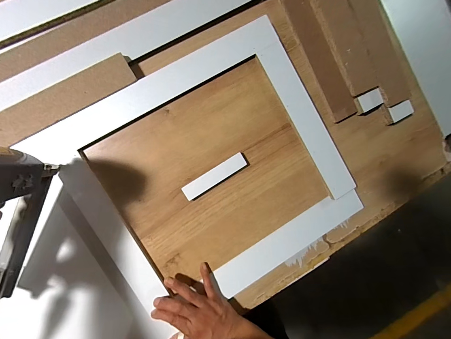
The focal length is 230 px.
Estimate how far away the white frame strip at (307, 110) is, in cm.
42.0
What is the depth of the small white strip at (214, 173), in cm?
39.9
